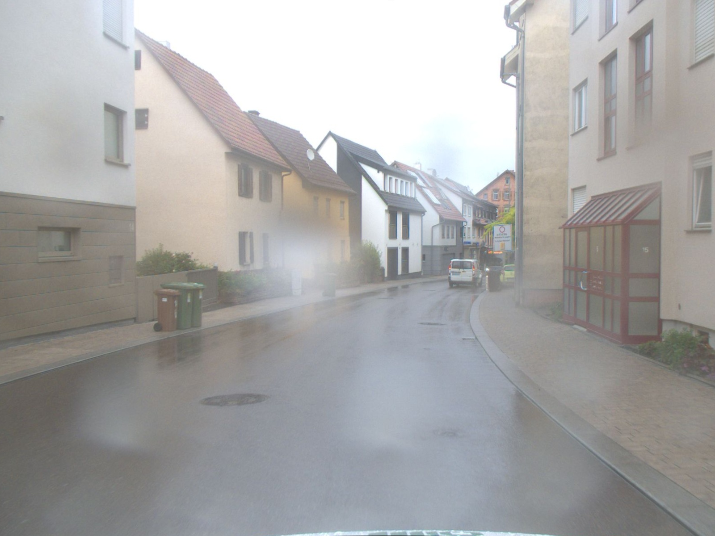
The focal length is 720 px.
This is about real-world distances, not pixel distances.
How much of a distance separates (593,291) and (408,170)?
61320mm

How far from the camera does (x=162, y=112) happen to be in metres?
28.6

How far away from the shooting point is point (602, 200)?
53.7 ft

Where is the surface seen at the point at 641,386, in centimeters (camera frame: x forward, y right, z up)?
(893, 357, -141)

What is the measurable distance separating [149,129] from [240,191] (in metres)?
4.16

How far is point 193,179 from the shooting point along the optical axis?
93.4 feet

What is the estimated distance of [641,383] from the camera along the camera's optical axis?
29.7ft

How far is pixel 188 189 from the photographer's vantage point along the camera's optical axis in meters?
28.5

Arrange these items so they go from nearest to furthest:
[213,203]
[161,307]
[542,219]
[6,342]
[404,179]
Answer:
[6,342], [161,307], [542,219], [213,203], [404,179]

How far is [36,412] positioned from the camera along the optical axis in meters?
14.3

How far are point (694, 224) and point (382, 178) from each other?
4527 centimetres

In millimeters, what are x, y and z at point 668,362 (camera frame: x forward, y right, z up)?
(10460, 4582, -1329)

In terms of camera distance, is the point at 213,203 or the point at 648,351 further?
the point at 213,203

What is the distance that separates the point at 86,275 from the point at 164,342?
2.26 meters

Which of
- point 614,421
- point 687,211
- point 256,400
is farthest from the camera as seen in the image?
point 687,211

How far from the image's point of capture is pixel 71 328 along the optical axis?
51.5ft

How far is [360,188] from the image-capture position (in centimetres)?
5680

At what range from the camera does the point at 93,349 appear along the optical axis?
43.8 feet

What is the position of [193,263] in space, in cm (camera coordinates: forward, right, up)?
(2710, -609, 16)

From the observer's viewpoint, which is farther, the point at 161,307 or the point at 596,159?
the point at 161,307

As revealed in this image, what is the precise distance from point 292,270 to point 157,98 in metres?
9.79

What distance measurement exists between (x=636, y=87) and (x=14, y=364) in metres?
12.6

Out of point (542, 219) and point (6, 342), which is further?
point (542, 219)
